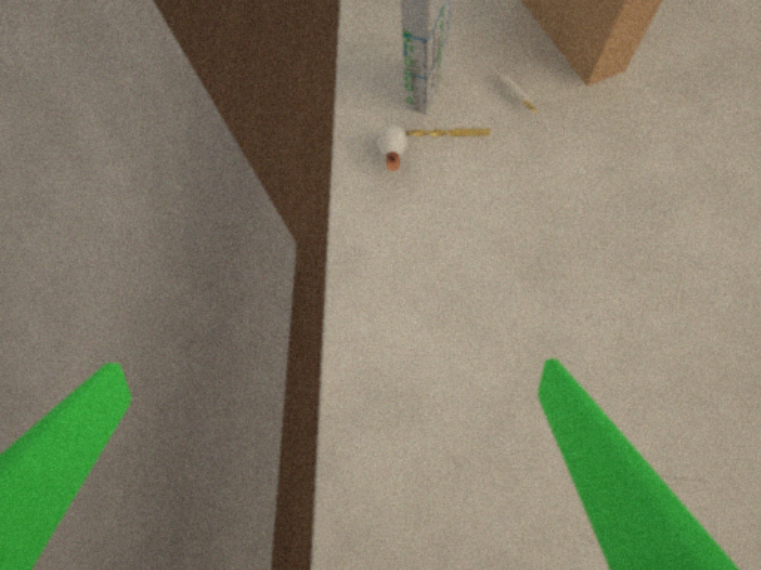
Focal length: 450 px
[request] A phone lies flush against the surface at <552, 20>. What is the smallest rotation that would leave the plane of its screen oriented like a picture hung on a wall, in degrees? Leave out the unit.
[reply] 0
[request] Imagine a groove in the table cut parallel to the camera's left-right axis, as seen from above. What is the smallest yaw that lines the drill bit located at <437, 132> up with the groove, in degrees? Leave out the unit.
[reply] 3
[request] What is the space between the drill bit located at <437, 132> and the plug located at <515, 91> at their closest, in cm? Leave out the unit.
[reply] 3.9
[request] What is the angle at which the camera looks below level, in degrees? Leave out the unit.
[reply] 69
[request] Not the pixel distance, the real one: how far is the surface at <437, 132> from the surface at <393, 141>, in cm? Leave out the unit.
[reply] 4.9
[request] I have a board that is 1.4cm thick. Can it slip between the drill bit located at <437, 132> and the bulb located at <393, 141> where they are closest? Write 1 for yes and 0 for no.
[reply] 0
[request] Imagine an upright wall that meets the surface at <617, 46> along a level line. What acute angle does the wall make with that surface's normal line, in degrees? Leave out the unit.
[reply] 90
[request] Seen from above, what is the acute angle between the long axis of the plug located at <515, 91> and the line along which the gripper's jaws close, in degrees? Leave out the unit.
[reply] 58
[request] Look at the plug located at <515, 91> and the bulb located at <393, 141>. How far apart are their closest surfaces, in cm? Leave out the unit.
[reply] 10.8
